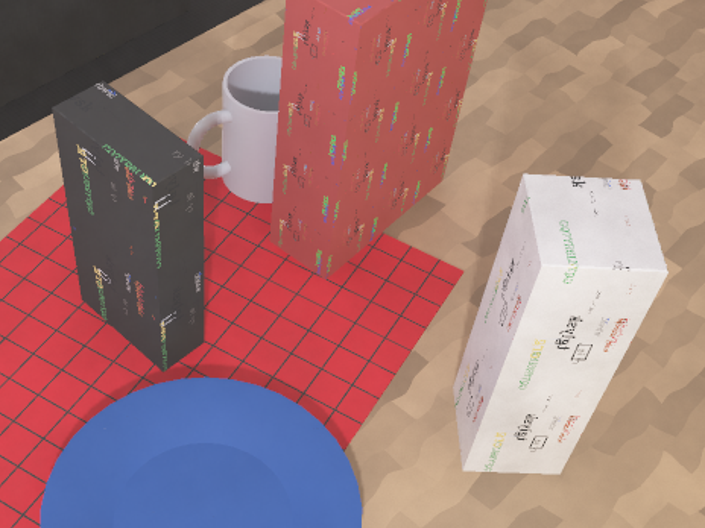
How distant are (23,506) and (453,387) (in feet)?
0.99

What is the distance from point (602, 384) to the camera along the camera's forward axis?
1.981 ft

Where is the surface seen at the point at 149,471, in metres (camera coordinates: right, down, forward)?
(-0.131, 0.134, 0.643)

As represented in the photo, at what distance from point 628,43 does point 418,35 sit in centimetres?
42.5

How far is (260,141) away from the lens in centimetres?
77.3

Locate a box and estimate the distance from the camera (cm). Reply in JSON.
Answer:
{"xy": [134, 222], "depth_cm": 60.6}

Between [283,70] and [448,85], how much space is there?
14.7 cm

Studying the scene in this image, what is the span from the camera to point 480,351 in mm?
643

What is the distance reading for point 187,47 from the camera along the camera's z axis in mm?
948

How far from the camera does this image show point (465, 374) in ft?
2.24

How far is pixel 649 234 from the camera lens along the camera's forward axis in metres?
0.55

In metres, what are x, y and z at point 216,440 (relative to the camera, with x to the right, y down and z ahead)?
(-0.090, 0.117, 0.663)

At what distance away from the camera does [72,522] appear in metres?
0.60

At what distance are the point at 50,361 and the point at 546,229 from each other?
35.9 cm

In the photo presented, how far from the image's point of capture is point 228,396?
67.4 cm
